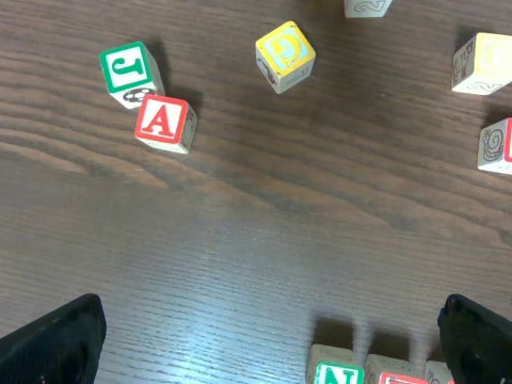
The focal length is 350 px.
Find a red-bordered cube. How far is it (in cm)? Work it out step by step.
Position in the image: (168, 118)
Edges: (139, 117), (194, 129)
Size in pixels = sqrt((194 - 139)^2 + (129 - 117)^2) = 56 px
Physical size: about 3.6 cm
Depth = focal length * physical size / size in pixels = 350 * 3.6 / 56 = 22.5 cm
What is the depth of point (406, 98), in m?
0.255
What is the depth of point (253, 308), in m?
0.244
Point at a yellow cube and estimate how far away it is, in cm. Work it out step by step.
Position in the image: (488, 58)
Edges: (483, 94), (489, 33)
Size in pixels = sqrt((489 - 483)^2 + (94 - 33)^2) = 61 px
Physical size: about 4.0 cm
Depth = focal length * physical size / size in pixels = 350 * 4.0 / 61 = 23.0 cm
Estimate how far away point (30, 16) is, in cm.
26.1
